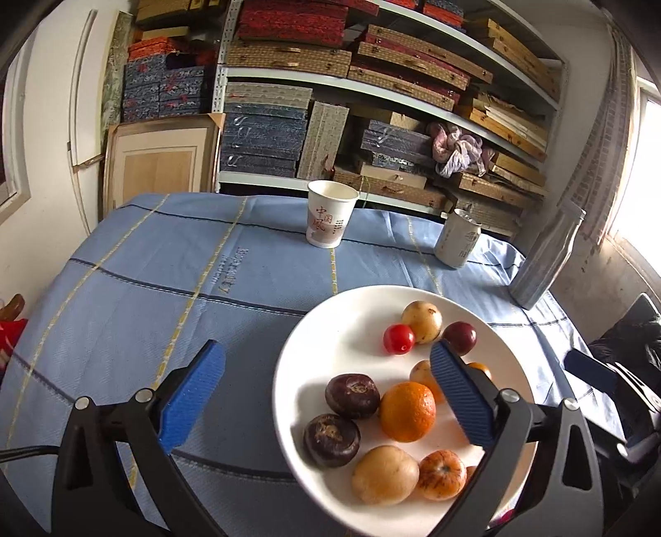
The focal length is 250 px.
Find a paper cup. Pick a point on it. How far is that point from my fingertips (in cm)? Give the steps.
Where the fingertips would meet: pixel (326, 338), depth ≈ 13.1 cm
Paper cup: pixel (331, 200), depth ≈ 31.9 cm
Ahead = object depth - fingertip depth = 31.9 - 13.1 = 18.8 cm
Right of the fingertips ≈ 0.6 cm
Down from the fingertips ≈ -12.7 cm
Straight-line distance = sqrt(ahead^2 + right^2 + down^2) = sqrt(18.8^2 + 0.6^2 + (-12.7)^2) = 22.7 cm
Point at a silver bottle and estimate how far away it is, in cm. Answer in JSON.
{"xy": [540, 269], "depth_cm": 32.3}
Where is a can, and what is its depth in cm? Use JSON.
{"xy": [460, 234], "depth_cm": 36.8}
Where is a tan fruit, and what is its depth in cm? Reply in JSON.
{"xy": [421, 374], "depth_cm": 18.4}
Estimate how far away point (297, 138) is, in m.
1.055
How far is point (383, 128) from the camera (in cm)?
103.2
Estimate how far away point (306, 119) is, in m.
1.012
